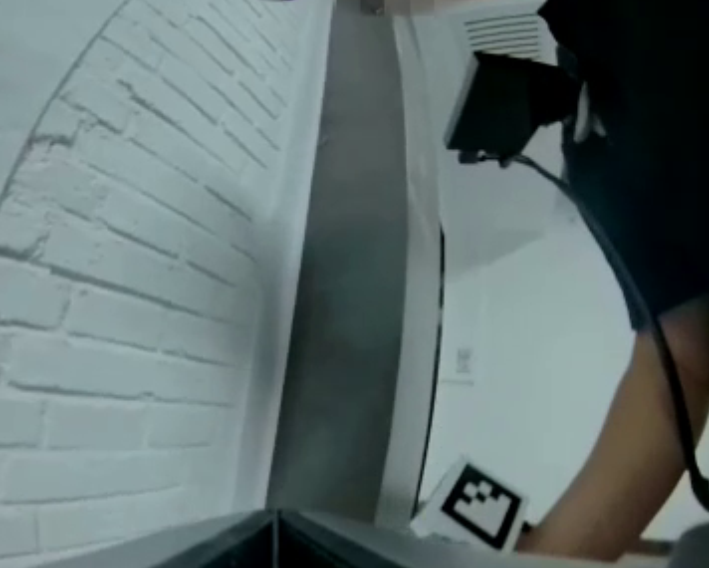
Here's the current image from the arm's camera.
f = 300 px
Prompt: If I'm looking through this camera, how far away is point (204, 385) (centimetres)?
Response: 34.4 cm.

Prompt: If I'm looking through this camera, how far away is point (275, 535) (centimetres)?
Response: 7.7 cm.

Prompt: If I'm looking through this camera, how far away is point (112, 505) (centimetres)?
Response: 19.5 cm.

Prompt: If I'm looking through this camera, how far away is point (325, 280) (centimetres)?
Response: 51.0 cm.

